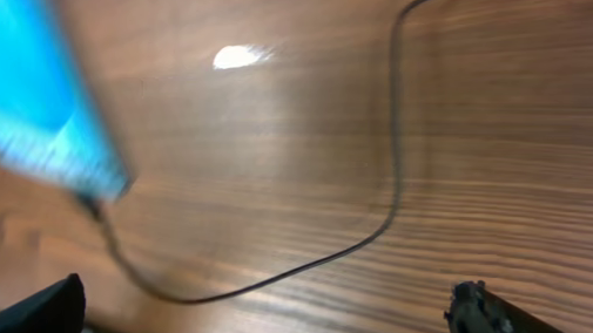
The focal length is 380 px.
| the surface at 187,189 or the surface at 94,293 nearer camera | The surface at 187,189. |
| nearer item, the surface at 343,250 vs the surface at 443,92 | The surface at 443,92. |
| closer: the surface at 1,80 or the surface at 532,27 | The surface at 1,80. |
| range to the surface at 545,72 | 27.8 centimeters. |
